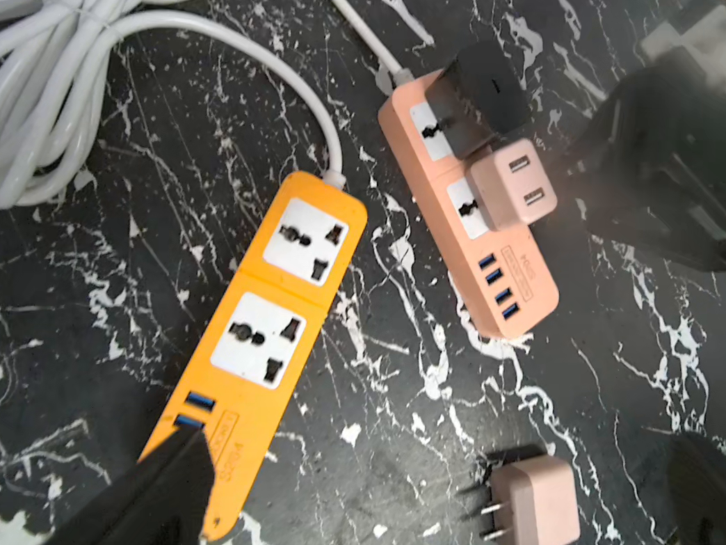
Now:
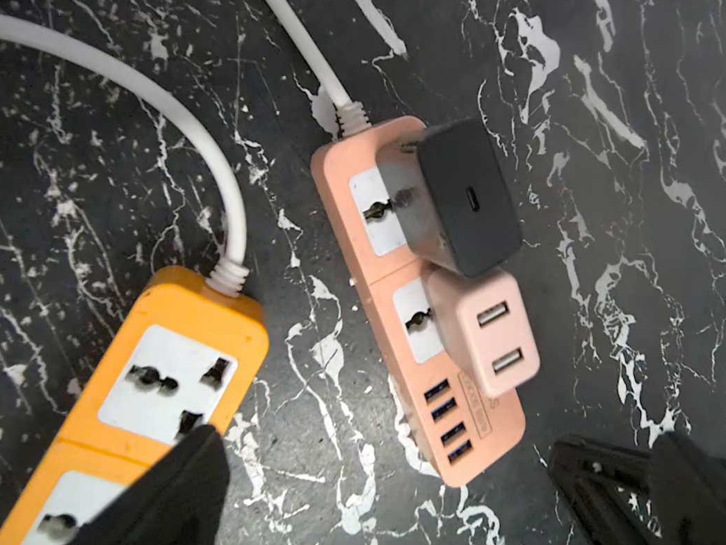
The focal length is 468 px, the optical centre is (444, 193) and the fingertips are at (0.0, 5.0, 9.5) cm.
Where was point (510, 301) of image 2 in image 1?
[530, 156]
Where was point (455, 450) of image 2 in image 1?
[507, 309]
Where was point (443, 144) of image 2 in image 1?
[471, 53]
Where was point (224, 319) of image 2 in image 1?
[338, 197]
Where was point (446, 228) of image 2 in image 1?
[479, 106]
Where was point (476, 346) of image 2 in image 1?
[511, 186]
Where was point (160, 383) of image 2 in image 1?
[299, 239]
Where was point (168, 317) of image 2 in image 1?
[302, 192]
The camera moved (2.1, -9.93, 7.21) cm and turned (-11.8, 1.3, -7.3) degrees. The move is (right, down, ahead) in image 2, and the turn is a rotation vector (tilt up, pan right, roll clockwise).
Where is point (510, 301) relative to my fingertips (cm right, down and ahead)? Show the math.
Match in image 1: (530, 156)
Lens distortion: small
Without the rotation = (530, 156) rotated by (11.8, -1.3, 7.3) degrees = (532, 68)
Disparity in y = 68 - 301 = -233 px
Pixels from centre = 68 - 193 = -125 px
Depth = (focal length · move down - pixels from centre · move ahead) / disparity = (468 · (-9.93) - (-125) · 7.21) / (-233) = (-4647.24 - (-901.25)) / (-233) = -3745.99 / (-233) = 16.1 cm
Right of the camera ≈ 2.3 cm
Down from the camera ≈ 3.5 cm
From the fingertips = (right, down, depth) - fingertips = (2.3, 3.5, 16.1) - (0.0, 5.0, 9.5) = (2.3, -1.5, 6.6) cm
Would the fingertips close on that exact spot? no
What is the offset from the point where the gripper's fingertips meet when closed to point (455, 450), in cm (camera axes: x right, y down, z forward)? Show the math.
Match in image 1: (507, 309)
Lens distortion: small
Without the rotation = (507, 309) rotated by (11.8, -1.3, 7.3) degrees = (486, 217)
Disparity in y = 217 - 450 = -233 px
Pixels from centre = 217 - 193 = 24 px
Depth = (focal length · move down - pixels from centre · move ahead) / disparity = (468 · (-9.93) - 24 · 7.21) / (-233) = (-4647.24 - 173.04) / (-233) = -4820.28 / (-233) = 20.7 cm
Right of the camera ≈ 0.5 cm
Down from the camera ≈ 10.7 cm
From the fingertips = (right, down, depth) - fingertips = (0.5, 10.7, 20.7) - (0.0, 5.0, 9.5) = (0.5, 5.7, 11.2) cm
Would the fingertips close on that exact spot? no
